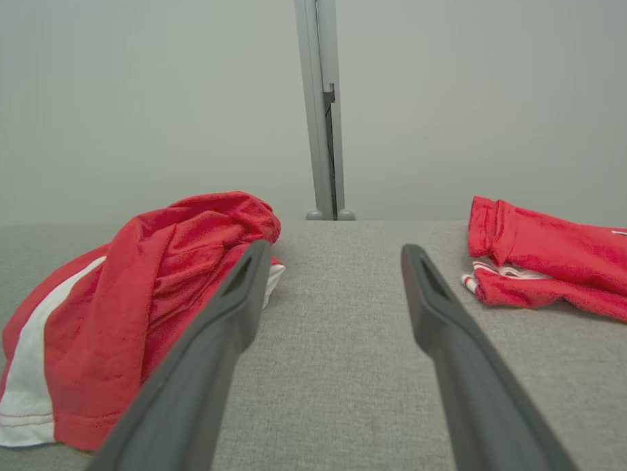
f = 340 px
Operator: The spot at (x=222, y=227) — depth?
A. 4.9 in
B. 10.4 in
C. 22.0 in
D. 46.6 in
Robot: B
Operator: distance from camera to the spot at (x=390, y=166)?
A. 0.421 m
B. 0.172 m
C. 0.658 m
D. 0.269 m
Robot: C
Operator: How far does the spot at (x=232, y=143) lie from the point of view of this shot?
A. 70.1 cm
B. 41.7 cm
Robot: A
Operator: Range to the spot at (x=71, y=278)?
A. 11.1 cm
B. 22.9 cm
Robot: B
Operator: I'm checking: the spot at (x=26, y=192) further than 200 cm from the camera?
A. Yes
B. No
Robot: B
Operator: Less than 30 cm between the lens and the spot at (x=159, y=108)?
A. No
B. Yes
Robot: A
